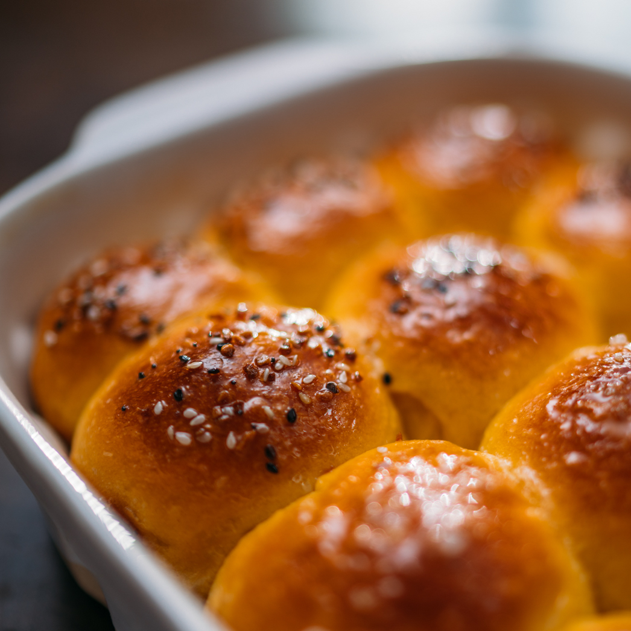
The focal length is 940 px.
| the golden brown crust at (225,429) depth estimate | 174 mm. |
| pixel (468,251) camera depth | 216 mm. |
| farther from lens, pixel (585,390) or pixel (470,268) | Pixel (470,268). |
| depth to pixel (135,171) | 232 mm. |
